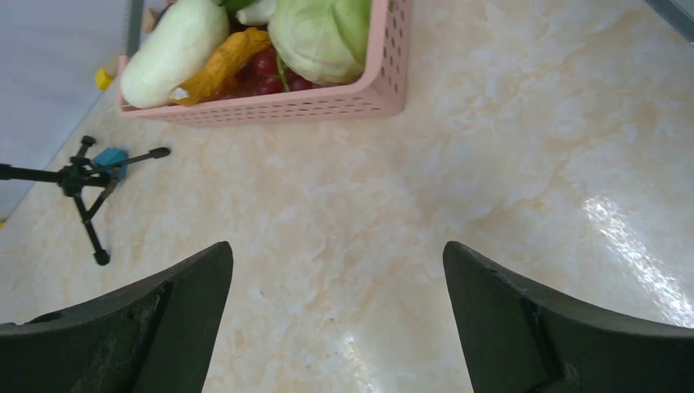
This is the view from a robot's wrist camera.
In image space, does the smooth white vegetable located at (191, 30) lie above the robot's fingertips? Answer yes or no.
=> yes
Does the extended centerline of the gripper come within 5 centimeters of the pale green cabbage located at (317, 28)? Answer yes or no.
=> yes
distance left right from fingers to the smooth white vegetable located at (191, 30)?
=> left 12.4 centimeters
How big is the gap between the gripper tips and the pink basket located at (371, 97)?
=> roughly 13.8 centimeters
